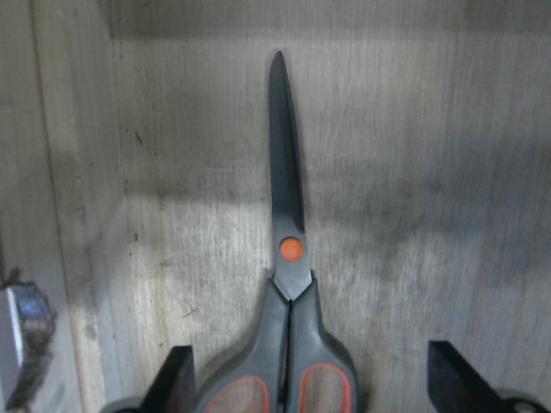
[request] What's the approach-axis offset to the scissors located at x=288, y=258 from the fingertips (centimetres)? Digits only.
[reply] 1.7
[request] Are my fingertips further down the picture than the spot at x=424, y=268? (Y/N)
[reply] Y
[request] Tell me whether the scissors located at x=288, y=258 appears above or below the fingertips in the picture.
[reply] above
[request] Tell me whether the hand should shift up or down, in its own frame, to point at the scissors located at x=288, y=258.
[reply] up
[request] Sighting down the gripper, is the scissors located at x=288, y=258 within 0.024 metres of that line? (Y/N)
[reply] N
